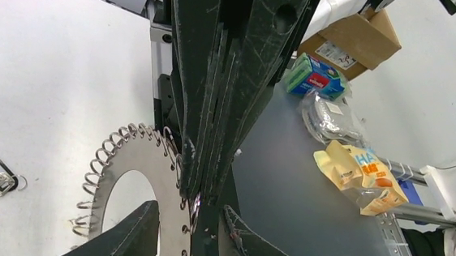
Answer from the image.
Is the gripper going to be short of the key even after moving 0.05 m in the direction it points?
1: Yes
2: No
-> 1
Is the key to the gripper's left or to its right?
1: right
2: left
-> 2
